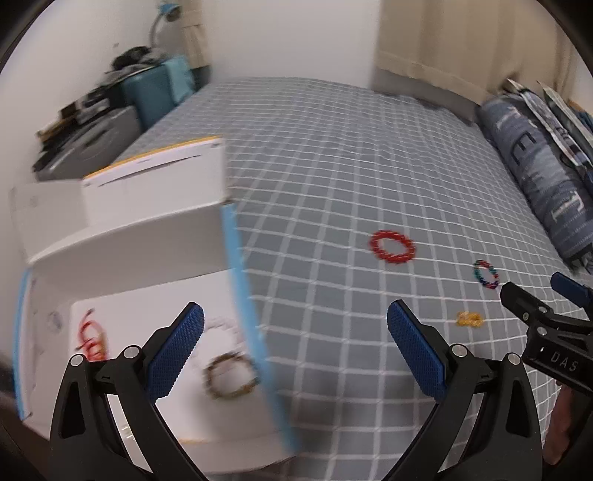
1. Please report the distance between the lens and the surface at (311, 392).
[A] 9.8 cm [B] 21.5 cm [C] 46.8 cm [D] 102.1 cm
[B]
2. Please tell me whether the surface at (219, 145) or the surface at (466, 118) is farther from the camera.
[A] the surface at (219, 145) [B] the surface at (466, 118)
[B]
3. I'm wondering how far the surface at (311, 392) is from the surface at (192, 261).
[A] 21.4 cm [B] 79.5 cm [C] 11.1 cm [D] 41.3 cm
[A]
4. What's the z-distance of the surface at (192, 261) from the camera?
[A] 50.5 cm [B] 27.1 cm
[B]
